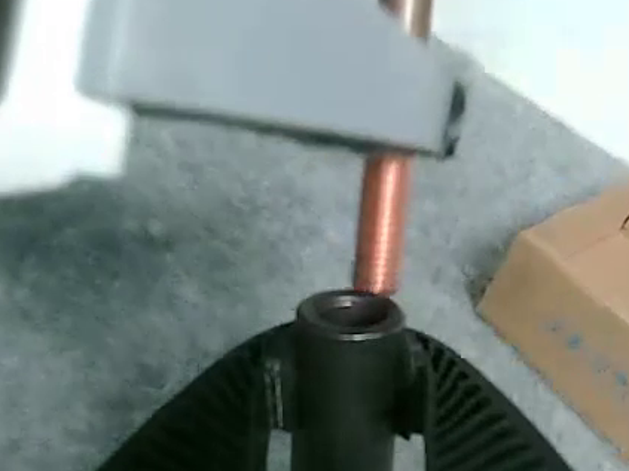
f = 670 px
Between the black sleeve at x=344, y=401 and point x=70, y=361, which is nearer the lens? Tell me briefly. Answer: The black sleeve at x=344, y=401 is closer.
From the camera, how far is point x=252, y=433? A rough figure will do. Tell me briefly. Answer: Looks like 10 cm.
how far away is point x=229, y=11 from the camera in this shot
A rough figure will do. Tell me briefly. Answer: It's about 6 cm away.
